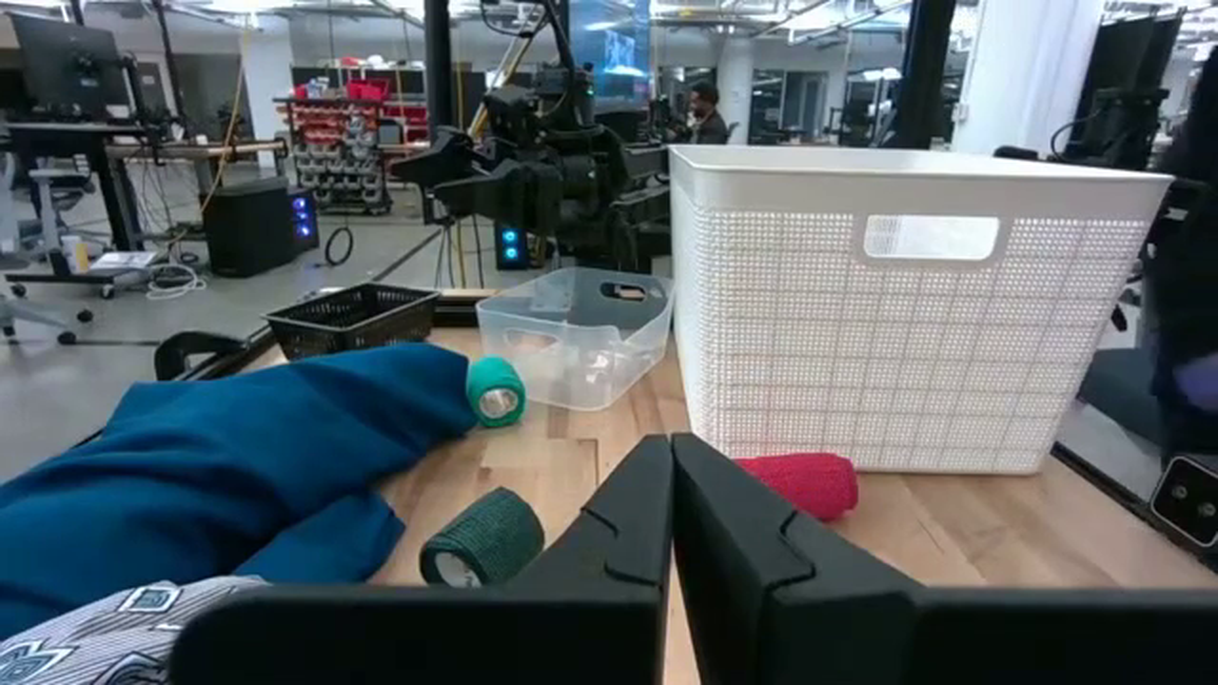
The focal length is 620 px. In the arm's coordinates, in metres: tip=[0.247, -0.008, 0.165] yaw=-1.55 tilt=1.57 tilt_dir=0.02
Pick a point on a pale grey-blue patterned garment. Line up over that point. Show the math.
Pale grey-blue patterned garment: at (103, 645)
Where the gripper would land: below the picture
Offset right in the picture ≈ -0.160 m
Offset up in the picture ≈ 0.041 m
Picture right, in the arm's axes = (cos(yaw), sin(yaw)) = (cos(-1.55), sin(-1.55)) = (0.021, -1.000)
Picture up, in the arm's axes = (-sin(yaw), cos(yaw)) = (1.000, 0.021)
Move = offset right · picture right + offset up · picture up = -0.160 · (0.021, -1.000) + 0.041 · (1.000, 0.021) = (0.038, 0.161) m
Goal = tip + move = (0.247, -0.008) + (0.038, 0.161) = (0.285, 0.153) m
Distance to move = √(0.038² + 0.161²) = 0.165 m
Lined up before moving (within 0.02 m)? 0.165 ≥ 0.02, so no
